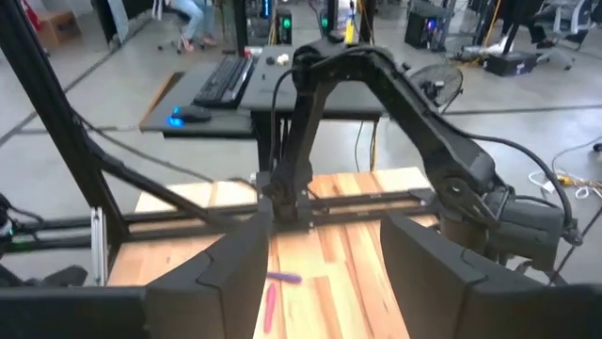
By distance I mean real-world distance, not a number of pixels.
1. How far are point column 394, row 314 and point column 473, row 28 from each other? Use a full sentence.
The distance from point column 394, row 314 to point column 473, row 28 is 5.81m.
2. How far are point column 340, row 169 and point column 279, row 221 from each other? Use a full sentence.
The distance from point column 340, row 169 to point column 279, row 221 is 1.69m.
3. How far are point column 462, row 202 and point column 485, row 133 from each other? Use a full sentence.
The distance from point column 462, row 202 to point column 485, row 133 is 2.89m.
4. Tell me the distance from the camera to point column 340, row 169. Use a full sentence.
The range from the camera to point column 340, row 169 is 2.33m.
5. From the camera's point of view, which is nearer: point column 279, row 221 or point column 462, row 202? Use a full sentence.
Of the two, point column 279, row 221 and point column 462, row 202, the one nearest the camera is point column 462, row 202.
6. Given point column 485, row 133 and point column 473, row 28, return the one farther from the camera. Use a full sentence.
Of point column 485, row 133 and point column 473, row 28, the one with the larger depth is point column 473, row 28.
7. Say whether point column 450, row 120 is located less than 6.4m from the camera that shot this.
Yes
